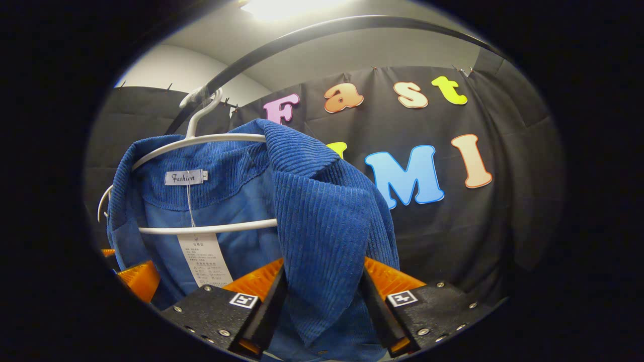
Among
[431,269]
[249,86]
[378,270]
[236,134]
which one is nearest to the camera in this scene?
[378,270]

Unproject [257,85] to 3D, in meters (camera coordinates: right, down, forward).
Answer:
(-1.149, -1.974, 2.145)

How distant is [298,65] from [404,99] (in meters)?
2.16

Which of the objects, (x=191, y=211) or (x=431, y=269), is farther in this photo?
(x=431, y=269)

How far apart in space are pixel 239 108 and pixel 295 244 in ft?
4.51

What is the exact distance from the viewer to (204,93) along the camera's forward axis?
11.4 centimetres

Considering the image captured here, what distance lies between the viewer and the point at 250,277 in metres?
0.09

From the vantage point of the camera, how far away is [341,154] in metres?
0.76

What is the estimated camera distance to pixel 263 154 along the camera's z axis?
5.96 inches

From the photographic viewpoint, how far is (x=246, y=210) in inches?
5.65

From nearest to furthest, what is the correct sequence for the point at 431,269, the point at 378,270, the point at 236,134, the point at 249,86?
the point at 378,270
the point at 236,134
the point at 431,269
the point at 249,86

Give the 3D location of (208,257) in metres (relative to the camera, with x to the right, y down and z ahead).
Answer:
(-0.120, 0.086, 0.118)

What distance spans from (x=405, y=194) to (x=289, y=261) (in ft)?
2.19

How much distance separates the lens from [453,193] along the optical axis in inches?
21.76

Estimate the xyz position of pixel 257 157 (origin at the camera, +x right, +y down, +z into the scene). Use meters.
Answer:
(-0.067, -0.031, 0.152)

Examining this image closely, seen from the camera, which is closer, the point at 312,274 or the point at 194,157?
the point at 312,274

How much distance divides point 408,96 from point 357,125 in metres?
0.37

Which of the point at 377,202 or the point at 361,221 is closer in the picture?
the point at 361,221

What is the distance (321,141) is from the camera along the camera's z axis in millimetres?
802

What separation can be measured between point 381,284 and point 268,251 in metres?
0.11

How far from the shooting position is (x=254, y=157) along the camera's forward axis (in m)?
0.15

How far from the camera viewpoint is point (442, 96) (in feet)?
1.91

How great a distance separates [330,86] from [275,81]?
7.017 feet
